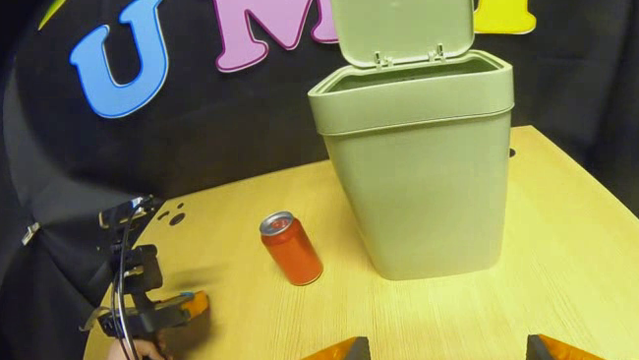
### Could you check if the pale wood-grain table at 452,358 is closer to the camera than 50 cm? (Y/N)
Y

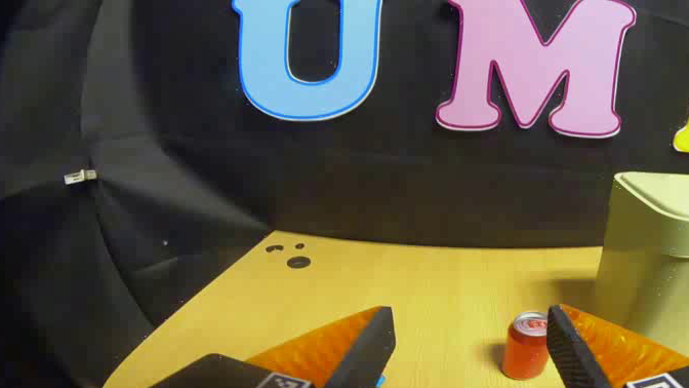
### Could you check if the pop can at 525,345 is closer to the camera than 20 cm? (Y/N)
N

